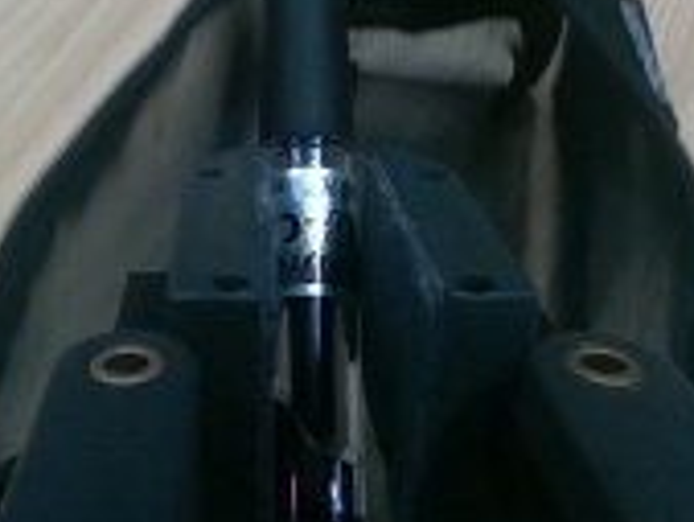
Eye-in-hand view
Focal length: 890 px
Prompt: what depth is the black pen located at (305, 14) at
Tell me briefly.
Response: Somewhere near 13 cm.

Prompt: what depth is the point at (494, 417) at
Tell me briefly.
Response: Somewhere near 8 cm.

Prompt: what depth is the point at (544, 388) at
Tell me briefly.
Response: Somewhere near 7 cm.

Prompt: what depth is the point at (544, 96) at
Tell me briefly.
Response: Somewhere near 21 cm.

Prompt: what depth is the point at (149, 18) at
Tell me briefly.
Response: Somewhere near 24 cm.

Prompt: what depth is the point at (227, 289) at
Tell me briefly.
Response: Somewhere near 8 cm.

